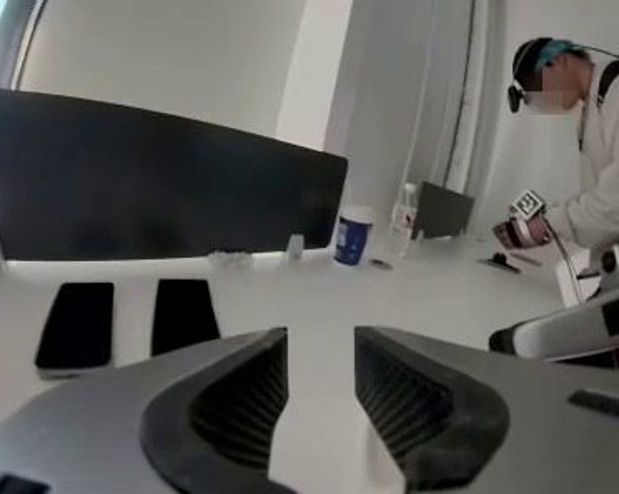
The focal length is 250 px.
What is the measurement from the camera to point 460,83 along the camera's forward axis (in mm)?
1138

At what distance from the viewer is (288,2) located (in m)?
0.56

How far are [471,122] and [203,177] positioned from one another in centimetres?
151.3

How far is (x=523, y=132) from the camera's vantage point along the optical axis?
1271 millimetres

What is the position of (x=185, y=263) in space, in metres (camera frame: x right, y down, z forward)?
(-0.220, 0.033, 0.426)

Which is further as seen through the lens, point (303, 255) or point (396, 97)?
point (396, 97)

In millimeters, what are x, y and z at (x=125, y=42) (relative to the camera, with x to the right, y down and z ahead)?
(-431, -445, 385)

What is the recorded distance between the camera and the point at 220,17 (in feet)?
1.58

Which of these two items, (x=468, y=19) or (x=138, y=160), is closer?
(x=138, y=160)

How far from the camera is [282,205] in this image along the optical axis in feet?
1.68

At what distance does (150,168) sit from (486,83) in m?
1.86

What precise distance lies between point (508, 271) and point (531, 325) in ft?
3.25

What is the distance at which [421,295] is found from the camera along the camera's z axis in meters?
0.52

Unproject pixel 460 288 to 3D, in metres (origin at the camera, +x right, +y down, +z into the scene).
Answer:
(0.388, 0.117, 0.590)

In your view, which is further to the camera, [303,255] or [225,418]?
[303,255]

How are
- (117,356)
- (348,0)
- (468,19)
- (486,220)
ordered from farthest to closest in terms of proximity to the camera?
1. (486,220)
2. (468,19)
3. (348,0)
4. (117,356)

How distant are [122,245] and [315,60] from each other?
2.202 ft

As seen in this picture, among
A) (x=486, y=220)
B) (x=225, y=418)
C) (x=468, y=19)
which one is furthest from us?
(x=486, y=220)

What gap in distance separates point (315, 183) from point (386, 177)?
477 mm

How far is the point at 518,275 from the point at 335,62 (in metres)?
1.02

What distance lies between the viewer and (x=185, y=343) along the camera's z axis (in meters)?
0.25

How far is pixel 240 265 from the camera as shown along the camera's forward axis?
48.7 centimetres

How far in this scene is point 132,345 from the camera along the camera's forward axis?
234mm
